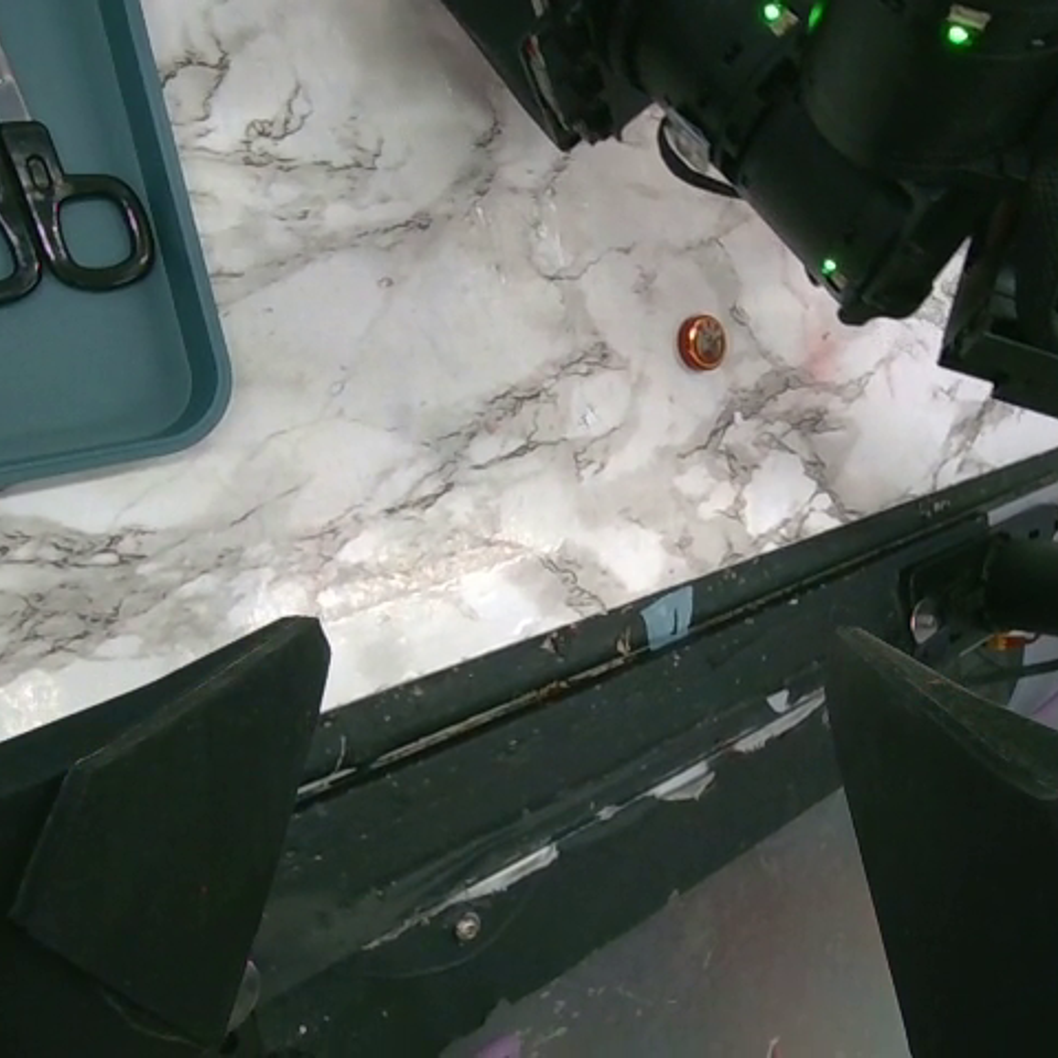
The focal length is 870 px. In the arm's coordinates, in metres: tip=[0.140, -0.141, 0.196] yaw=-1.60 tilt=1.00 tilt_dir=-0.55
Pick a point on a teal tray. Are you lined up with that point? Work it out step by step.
Teal tray: at (65, 380)
Where the gripper would land if lowered straight down: (250, 570)
Offset right in the image: about -0.053 m
Offset up in the image: about 0.060 m
Image right, in the arm's axes = (cos(yaw), sin(yaw)) = (cos(-1.60), sin(-1.60)) = (-0.029, -1.000)
Image up, in the arm's axes = (-sin(yaw), cos(yaw)) = (1.000, -0.029)
Move = offset right * image right + offset up * image up = -0.053 * (-0.029, -1.000) + 0.060 * (1.000, -0.029) = (0.062, 0.051) m
Target = tip + move = (0.140, -0.141) + (0.062, 0.051) = (0.202, -0.090) m
Distance to move = sqrt(0.062^2 + 0.051^2) = 0.080 m
Lined up (within 0.02 m)? 0.080 >= 0.02, so no
